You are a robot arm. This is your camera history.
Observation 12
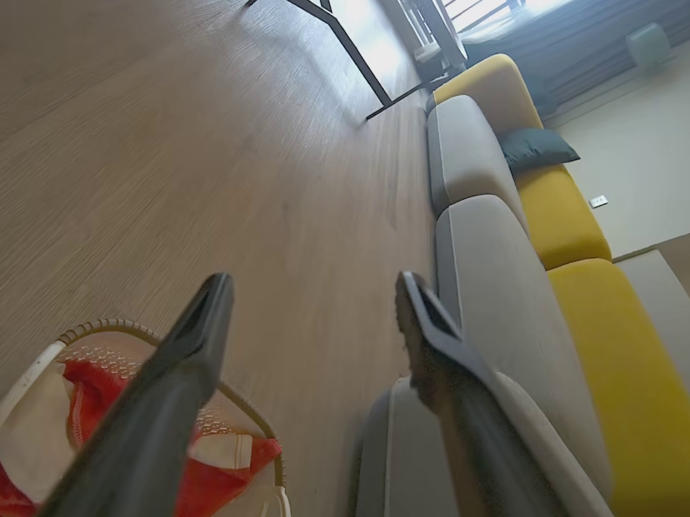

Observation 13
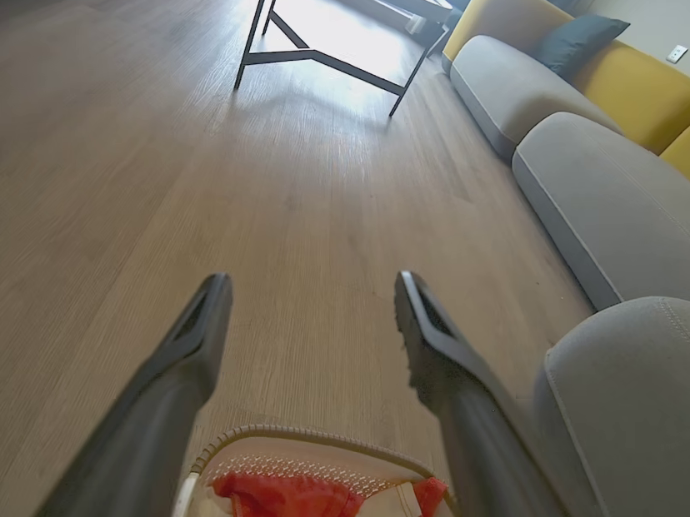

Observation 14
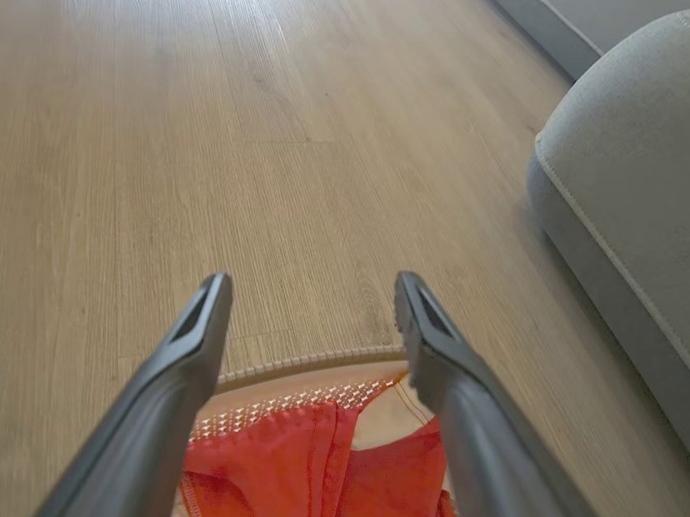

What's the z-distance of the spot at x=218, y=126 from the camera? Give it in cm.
63 cm.
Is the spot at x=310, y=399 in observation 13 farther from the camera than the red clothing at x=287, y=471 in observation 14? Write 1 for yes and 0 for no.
1
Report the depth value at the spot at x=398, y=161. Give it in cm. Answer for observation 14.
69 cm.
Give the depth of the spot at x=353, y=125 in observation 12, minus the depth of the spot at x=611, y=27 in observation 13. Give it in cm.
-59 cm.
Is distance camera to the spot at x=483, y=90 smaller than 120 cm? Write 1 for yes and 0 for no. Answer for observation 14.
1
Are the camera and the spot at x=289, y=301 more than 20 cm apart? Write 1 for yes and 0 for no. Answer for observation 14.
1
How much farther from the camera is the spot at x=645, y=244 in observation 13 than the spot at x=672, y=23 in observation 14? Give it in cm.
65 cm.
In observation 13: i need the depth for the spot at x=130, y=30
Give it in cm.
127 cm.
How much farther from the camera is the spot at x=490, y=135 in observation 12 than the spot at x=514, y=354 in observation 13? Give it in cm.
141 cm.
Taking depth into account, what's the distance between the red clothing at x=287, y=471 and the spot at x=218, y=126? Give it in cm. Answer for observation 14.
51 cm.
